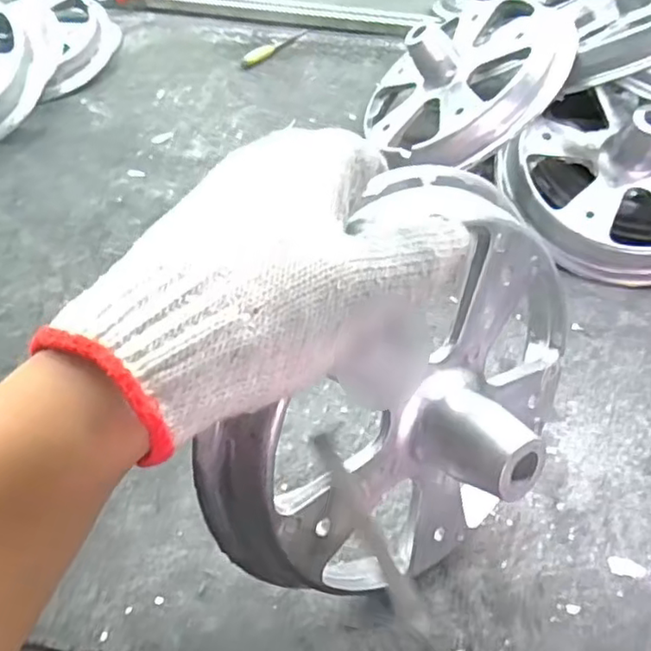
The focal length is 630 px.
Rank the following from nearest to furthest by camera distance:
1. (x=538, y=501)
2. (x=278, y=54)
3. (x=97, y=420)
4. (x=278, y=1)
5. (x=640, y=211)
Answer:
1. (x=97, y=420)
2. (x=538, y=501)
3. (x=640, y=211)
4. (x=278, y=54)
5. (x=278, y=1)

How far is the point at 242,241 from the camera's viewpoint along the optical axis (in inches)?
7.89

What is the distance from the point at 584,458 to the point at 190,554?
0.844 feet

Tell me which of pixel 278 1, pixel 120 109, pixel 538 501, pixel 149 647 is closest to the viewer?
pixel 149 647

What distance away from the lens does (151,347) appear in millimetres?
185

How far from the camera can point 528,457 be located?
0.850ft

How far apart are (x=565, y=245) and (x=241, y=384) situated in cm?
41.5

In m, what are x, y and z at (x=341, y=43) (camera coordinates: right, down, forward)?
(0.021, -0.370, 0.831)

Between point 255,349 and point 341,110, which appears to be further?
point 341,110

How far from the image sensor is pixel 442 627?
34.0 cm

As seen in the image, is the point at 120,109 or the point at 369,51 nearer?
the point at 120,109

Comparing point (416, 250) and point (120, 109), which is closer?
point (416, 250)

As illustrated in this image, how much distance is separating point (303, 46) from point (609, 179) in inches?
17.90

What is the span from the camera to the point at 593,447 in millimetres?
422

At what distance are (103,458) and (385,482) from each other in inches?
5.51

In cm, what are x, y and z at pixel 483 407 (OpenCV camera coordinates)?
(6.8, 3.6, 27.5)

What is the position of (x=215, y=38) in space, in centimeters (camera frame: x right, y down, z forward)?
(-14.3, -37.2, 82.1)

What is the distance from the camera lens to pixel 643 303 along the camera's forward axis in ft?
1.71

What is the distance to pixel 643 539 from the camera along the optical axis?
0.38 metres

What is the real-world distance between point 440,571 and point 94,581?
193 mm

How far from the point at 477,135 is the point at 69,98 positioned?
1.484 feet

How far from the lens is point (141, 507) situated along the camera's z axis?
0.38 meters

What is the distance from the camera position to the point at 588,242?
1.704 feet
